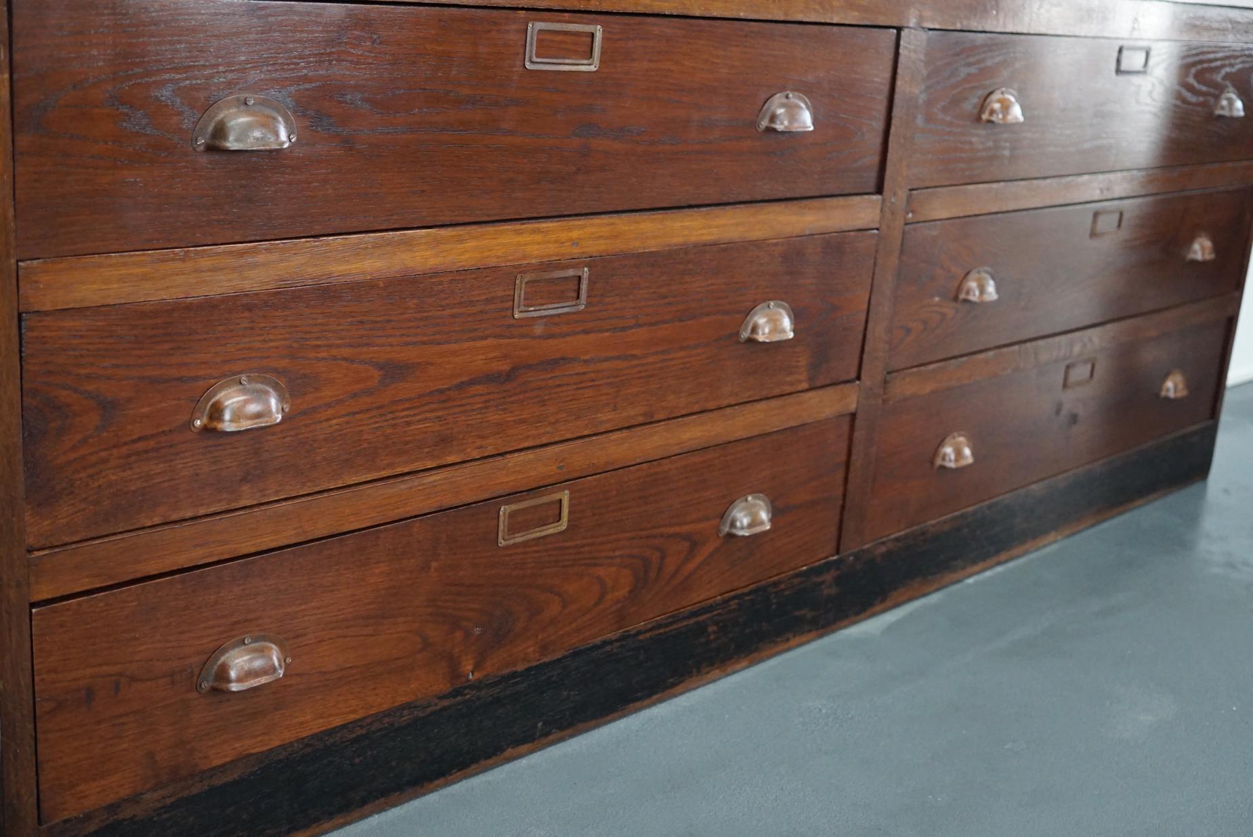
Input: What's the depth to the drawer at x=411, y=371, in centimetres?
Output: 198.8 cm
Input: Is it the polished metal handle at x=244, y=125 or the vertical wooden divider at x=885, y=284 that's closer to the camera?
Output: The polished metal handle
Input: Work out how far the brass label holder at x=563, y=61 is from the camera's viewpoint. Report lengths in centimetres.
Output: 199.9 cm
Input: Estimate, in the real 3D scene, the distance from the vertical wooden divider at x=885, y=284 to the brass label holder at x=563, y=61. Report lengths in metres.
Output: 0.617 m
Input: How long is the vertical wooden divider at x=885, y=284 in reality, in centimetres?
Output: 63.0 cm
